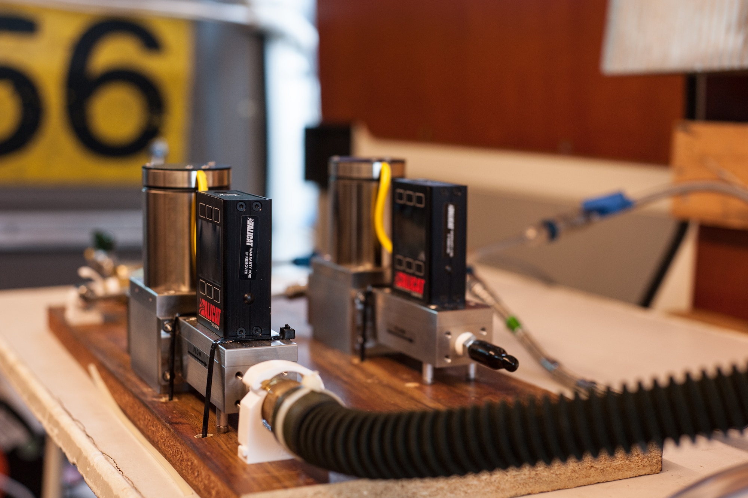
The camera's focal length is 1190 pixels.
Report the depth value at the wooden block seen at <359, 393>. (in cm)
The depth is 90.6 centimetres.
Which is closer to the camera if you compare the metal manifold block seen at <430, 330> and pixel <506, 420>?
Looks like pixel <506, 420>.
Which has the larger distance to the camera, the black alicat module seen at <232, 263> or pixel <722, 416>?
The black alicat module seen at <232, 263> is further.
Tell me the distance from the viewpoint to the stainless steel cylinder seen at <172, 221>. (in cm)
It's 91.9 centimetres away.
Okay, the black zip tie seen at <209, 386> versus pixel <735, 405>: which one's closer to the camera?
Looks like pixel <735, 405>.
